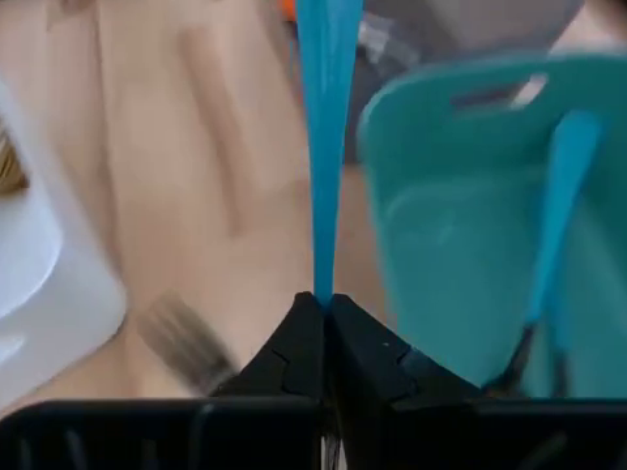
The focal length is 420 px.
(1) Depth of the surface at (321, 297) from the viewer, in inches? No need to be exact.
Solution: Roughly 4 in from the viewpoint.
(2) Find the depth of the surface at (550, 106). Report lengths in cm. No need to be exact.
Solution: It's 22 cm away.
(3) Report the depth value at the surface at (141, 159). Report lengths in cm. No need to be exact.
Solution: It's 28 cm away.
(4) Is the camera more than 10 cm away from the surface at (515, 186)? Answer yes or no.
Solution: yes
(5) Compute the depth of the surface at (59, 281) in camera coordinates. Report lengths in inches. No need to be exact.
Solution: It's about 6 in away.
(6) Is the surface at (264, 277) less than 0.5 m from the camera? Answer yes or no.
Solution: yes
